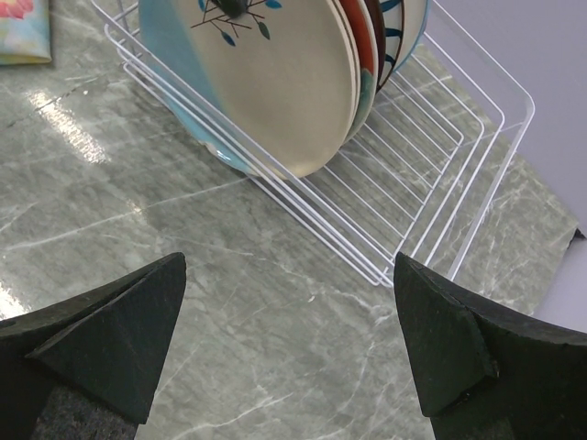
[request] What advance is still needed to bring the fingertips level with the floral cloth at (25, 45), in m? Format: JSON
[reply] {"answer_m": 0.269}
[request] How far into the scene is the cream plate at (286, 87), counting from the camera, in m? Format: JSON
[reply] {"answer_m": 0.295}
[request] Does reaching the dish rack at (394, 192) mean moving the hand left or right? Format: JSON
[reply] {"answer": "right"}
